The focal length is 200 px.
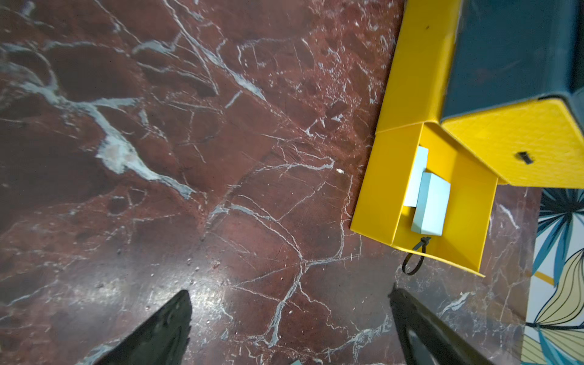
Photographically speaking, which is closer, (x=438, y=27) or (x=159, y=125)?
(x=159, y=125)

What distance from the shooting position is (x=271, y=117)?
19.9 cm

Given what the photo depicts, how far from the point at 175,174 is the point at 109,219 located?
5.2 cm

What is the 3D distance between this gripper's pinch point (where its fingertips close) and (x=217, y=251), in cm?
10.6

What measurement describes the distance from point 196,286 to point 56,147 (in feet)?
0.43

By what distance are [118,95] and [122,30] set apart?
44 millimetres

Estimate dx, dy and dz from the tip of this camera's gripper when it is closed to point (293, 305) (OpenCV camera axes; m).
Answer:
(0.002, 0.071, 0.118)

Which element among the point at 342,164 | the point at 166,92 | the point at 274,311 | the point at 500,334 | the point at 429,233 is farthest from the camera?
the point at 500,334

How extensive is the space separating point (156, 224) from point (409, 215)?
0.999ft

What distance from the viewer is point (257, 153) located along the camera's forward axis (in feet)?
0.63

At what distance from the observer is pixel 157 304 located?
15.9cm

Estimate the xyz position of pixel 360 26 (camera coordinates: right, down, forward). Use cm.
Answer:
(8.4, -17.8, 24.9)

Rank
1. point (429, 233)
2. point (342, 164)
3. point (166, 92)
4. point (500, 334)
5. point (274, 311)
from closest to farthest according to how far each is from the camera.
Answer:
point (166, 92), point (274, 311), point (342, 164), point (429, 233), point (500, 334)

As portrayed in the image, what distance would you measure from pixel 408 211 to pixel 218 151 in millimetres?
265

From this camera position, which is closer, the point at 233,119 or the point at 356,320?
the point at 233,119

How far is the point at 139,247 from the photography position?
15.3 cm

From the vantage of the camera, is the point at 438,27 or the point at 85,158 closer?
the point at 85,158

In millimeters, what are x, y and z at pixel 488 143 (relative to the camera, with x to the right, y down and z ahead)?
(190, -35, 197)

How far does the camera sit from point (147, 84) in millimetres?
154

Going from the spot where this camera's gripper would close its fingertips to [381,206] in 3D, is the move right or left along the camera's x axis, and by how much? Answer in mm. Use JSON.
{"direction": "right", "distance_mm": 94}

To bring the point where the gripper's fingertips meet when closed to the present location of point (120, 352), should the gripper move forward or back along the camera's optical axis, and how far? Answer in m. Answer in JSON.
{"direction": "back", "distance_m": 0.034}

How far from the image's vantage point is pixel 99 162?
142 millimetres

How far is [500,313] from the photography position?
455 mm

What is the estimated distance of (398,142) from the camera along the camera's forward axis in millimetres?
220

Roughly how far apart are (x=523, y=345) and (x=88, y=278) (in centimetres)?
91.4

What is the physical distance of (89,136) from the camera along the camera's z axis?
140mm

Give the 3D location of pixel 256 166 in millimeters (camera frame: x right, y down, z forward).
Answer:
(-32, -14, 194)
